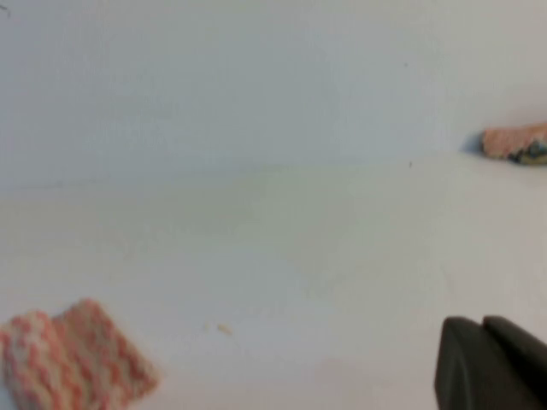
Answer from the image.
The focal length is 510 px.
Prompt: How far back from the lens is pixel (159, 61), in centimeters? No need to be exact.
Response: Around 50 centimeters

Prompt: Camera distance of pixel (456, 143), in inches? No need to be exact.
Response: Around 24 inches

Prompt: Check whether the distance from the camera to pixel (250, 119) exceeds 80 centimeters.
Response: Nope

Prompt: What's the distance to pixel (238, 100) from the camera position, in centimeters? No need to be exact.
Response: Around 53 centimeters

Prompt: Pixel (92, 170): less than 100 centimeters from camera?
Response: Yep

